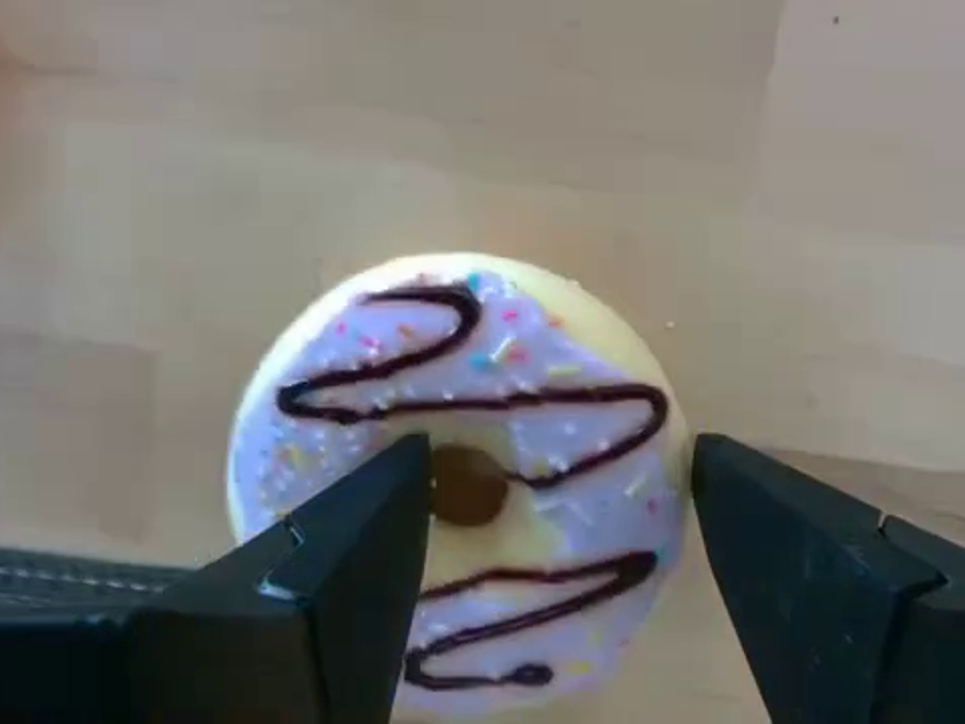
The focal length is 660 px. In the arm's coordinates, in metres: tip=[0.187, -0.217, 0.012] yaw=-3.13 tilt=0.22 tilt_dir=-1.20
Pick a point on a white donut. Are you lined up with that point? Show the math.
White donut: pixel (461, 348)
Going straight down, the gripper lands at: (577, 473)
Error right in the picture ≈ -0.018 m
Error up in the picture ≈ 0.022 m
Picture right, in the arm's axes = (cos(yaw), sin(yaw)) = (cos(-3.13), sin(-3.13)) = (-1.000, -0.012)
Picture up, in the arm's axes = (-sin(yaw), cos(yaw)) = (0.012, -1.000)
Move = error right × picture right + error up × picture up = -0.018 × (-1.000, -0.012) + 0.022 × (0.012, -1.000) = (0.018, -0.022) m
New position = tip + move = (0.187, -0.217) + (0.018, -0.022) = (0.205, -0.239) m
Distance to move = √(0.018² + (-0.022)²) = 0.028 m
Lined up (within 0.02 m)? 0.028 ≥ 0.02, so no
